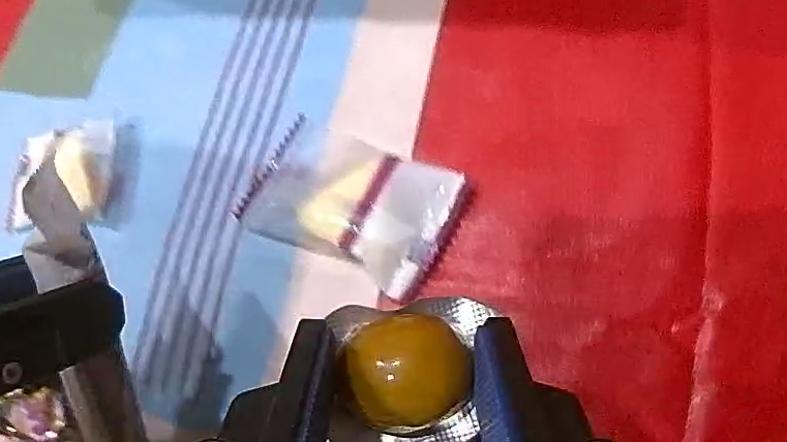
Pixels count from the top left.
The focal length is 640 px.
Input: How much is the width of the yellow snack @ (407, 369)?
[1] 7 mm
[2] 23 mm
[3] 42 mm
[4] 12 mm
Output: [2] 23 mm
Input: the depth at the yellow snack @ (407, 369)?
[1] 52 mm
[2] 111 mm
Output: [2] 111 mm
